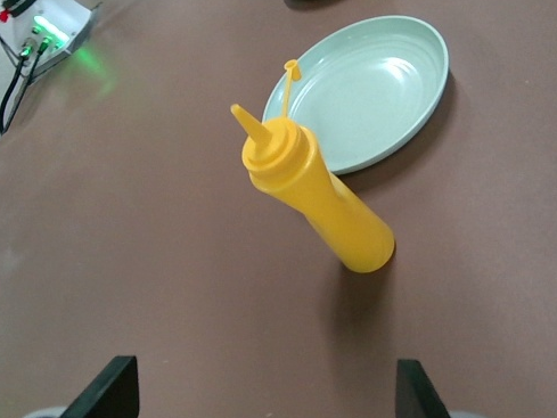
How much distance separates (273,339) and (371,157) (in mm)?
170

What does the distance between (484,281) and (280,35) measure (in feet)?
1.46

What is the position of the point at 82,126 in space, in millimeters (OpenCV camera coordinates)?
(-354, -149, 812)

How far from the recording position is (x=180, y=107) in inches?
25.69

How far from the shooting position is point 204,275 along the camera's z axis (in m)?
0.45

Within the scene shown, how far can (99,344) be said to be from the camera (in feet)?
1.57

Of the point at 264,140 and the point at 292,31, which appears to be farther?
the point at 292,31

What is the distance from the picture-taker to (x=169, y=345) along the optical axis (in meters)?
0.42

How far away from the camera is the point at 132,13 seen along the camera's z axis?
3.277ft

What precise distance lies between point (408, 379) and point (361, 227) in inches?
6.48

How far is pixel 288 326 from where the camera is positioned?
0.36m

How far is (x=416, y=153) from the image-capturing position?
0.38 meters

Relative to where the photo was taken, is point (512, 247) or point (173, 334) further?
point (173, 334)

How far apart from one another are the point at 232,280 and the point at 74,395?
211 millimetres

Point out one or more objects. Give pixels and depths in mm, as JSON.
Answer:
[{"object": "mint-green plate", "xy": [371, 85], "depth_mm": 441}, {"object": "yellow squeeze bottle", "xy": [316, 199], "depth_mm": 257}]

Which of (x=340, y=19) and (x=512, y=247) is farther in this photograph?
(x=340, y=19)

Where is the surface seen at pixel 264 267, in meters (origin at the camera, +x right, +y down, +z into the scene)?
(-0.012, 0.053, 0.406)

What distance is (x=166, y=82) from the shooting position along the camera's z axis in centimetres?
72.2
